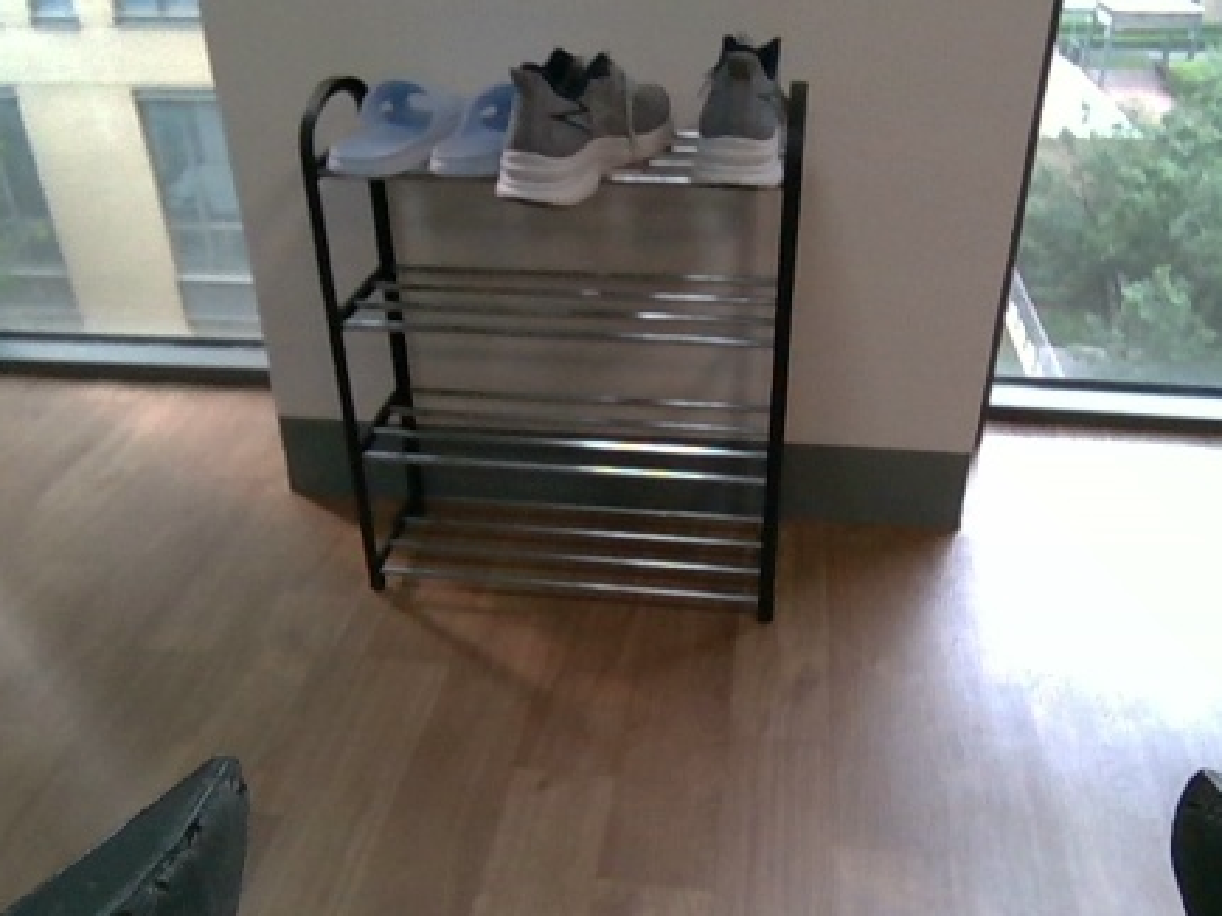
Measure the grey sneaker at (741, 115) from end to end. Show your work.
Real size: about 13.3 cm
Opposite edges: (736, 184), (748, 42)
Size in pixels = sqrt((748 - 736)^2 + (184 - 42)^2) = 143 px
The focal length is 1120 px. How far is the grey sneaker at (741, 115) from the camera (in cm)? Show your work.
Depth = focal length * real size / size in pixels = 1120 * 13.3 / 143 = 104.2 cm
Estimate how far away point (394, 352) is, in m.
1.455
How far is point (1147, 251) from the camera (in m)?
1.622
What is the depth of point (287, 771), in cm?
113.3
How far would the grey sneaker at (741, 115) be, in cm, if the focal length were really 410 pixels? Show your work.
Depth = focal length * real size / size in pixels = 410 * 13.3 / 143 = 38.1 cm
